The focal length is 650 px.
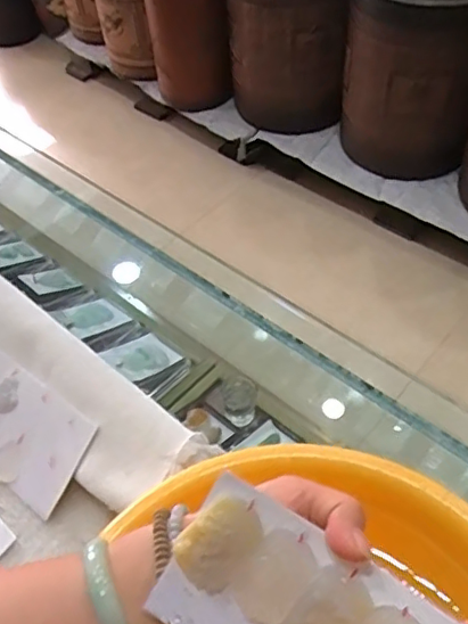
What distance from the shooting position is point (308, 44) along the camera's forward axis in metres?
1.762

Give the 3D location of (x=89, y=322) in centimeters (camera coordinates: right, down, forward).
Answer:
(-16.1, 1.1, 72.1)

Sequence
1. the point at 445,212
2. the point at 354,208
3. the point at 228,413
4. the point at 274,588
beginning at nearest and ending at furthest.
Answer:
1. the point at 274,588
2. the point at 228,413
3. the point at 445,212
4. the point at 354,208

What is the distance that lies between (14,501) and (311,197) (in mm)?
1688

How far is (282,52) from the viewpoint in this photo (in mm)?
1797

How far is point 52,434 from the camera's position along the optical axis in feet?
1.632

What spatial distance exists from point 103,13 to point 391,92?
44.82 inches

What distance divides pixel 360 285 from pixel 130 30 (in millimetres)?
1196

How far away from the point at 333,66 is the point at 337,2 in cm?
17.4

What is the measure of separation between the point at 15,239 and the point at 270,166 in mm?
1394

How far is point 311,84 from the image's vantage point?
1.832 meters

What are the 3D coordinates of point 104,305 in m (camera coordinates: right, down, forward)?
(-0.151, -0.008, 0.755)

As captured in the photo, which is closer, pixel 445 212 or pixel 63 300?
pixel 63 300

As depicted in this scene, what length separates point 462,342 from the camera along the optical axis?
5.461 ft

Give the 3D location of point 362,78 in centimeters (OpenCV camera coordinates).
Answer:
(34.9, -63.5, 171.5)

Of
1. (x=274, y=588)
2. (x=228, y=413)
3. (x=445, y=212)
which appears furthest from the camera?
(x=445, y=212)

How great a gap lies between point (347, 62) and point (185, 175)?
0.636 meters

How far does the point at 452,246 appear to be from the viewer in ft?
5.896

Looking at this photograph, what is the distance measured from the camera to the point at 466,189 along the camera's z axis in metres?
1.654

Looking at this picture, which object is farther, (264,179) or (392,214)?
(264,179)

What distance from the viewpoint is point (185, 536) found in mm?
321

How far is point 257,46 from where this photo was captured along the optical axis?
179.7cm

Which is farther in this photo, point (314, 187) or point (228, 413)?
point (314, 187)
